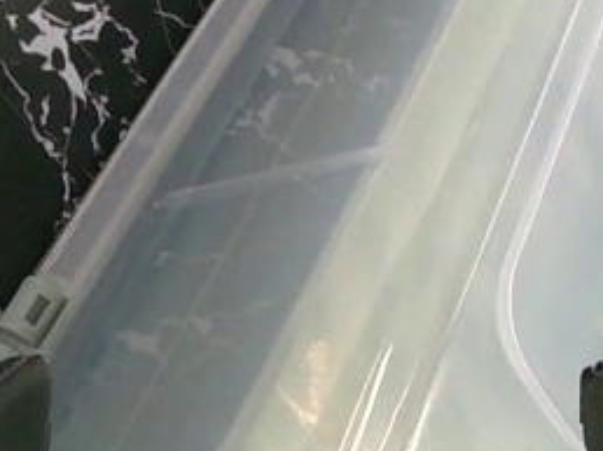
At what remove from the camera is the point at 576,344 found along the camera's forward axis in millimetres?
206

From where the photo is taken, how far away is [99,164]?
0.38 metres

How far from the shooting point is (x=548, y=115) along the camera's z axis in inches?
8.33

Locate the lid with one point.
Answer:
(506, 276)

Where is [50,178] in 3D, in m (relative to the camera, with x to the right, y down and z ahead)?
(-0.099, -0.018, 0.362)

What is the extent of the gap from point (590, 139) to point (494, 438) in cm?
7.9

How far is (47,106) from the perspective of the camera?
367mm

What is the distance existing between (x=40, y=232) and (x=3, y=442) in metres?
0.24

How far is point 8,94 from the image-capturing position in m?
0.36

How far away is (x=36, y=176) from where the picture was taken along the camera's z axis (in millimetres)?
359

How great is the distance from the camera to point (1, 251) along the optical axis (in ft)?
1.14

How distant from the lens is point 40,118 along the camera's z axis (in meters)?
0.36

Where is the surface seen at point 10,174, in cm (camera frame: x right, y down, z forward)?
(-11.2, -2.0, 35.3)

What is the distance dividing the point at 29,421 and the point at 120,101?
26.2cm
